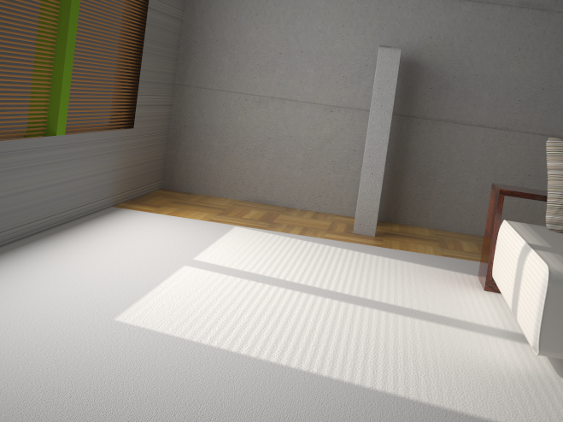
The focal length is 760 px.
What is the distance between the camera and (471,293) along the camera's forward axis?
200 inches

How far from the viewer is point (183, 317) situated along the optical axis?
388 centimetres

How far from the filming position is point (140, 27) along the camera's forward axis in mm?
6743

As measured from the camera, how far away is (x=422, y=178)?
7.53 metres

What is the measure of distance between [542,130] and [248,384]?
5.18 metres

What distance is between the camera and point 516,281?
13.8ft

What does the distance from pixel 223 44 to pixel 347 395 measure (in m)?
5.19

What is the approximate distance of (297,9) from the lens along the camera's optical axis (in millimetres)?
7476

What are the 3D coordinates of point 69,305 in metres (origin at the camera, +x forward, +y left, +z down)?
(3.86, 1.04, 0.46)

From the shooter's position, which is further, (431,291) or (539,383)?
(431,291)

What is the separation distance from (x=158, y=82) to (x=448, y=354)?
4442mm

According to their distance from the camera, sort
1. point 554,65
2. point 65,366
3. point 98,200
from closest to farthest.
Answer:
1. point 65,366
2. point 98,200
3. point 554,65

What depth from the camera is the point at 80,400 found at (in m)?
2.83

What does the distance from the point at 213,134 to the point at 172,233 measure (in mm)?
2190

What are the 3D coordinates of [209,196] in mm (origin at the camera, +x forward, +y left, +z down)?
(7862, 733, -158)

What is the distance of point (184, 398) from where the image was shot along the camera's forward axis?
2.93 m

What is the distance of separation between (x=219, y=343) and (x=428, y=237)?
153 inches

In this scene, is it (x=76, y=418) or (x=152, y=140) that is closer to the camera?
(x=76, y=418)

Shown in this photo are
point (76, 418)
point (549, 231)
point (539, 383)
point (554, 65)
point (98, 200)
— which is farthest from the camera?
point (554, 65)

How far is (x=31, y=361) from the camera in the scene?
123 inches

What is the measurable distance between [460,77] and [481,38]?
436 mm

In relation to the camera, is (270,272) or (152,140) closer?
(270,272)

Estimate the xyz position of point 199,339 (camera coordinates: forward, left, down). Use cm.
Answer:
(359, 37, 59)
